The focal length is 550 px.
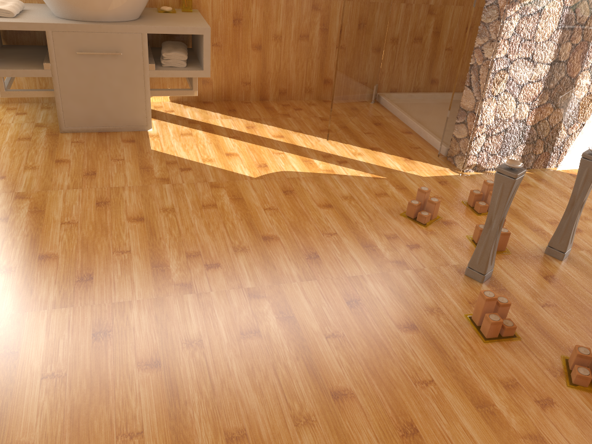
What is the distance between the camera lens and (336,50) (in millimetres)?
3676

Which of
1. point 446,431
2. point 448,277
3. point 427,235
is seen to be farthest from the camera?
point 427,235

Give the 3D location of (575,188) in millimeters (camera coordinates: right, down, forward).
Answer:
(1094, -130, 2143)

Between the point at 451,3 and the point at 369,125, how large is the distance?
3.60 feet

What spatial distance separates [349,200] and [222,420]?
1.37m

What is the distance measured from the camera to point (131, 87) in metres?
2.93

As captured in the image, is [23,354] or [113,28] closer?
[23,354]

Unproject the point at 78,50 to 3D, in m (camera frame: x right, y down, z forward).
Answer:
(-1.10, -0.87, 2.77)

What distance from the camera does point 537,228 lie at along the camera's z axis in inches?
98.0

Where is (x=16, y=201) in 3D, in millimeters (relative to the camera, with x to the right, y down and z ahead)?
(-1176, -85, 2297)

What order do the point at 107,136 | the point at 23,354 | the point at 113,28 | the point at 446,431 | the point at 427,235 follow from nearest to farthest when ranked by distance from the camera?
the point at 446,431
the point at 23,354
the point at 427,235
the point at 113,28
the point at 107,136

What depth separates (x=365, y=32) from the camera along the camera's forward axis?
10.6 ft

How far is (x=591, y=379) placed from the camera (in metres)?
1.63

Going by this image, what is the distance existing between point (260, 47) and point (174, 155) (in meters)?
1.12

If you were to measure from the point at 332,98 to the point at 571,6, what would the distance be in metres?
1.22

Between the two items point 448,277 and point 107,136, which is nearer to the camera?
point 448,277

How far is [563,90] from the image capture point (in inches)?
111

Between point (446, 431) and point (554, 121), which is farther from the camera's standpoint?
point (554, 121)

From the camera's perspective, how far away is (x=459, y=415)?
1.52 m

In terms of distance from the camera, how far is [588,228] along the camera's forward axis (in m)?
2.53

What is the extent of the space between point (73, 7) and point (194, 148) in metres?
0.89

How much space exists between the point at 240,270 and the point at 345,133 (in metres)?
1.56

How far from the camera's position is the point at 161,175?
262 cm
